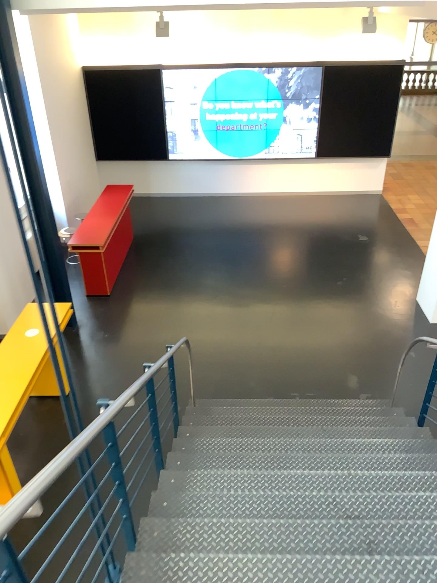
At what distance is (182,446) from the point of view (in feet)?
12.3

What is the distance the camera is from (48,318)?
1.63 metres

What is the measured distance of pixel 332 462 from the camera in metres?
3.39

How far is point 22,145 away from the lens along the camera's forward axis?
4.61ft

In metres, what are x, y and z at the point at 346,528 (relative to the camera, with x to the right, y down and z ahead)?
(0.66, 1.25, 2.50)

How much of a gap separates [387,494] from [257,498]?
78 centimetres

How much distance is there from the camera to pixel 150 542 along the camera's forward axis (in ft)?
7.65

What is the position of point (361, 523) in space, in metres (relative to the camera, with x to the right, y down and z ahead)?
(0.76, 1.25, 2.55)

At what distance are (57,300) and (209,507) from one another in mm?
1706

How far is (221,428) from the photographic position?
4.19 meters

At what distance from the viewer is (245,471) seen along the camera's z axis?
325cm

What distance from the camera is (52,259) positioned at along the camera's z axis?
157cm

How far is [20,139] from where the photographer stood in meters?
1.39

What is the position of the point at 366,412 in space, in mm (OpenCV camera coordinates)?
(1420, 1211, 4625)
